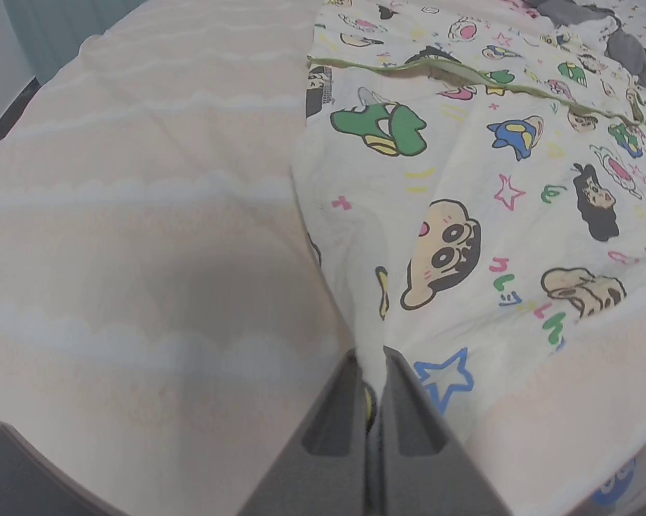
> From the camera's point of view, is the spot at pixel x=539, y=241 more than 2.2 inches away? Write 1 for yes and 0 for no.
1
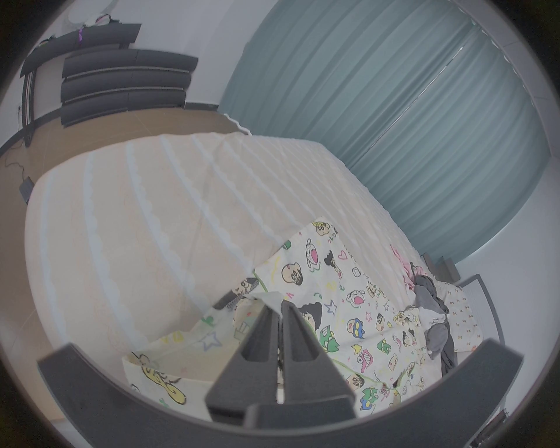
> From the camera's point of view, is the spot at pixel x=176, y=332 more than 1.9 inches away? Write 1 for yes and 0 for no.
1
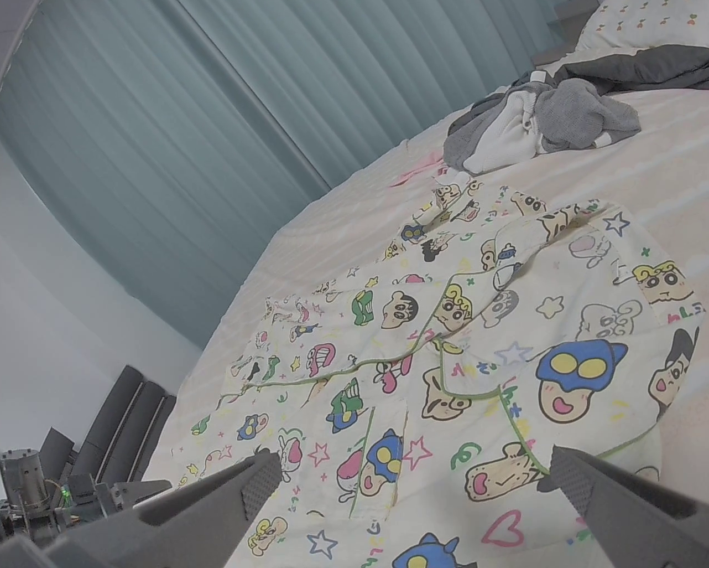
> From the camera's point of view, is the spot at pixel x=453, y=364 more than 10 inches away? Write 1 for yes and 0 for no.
0
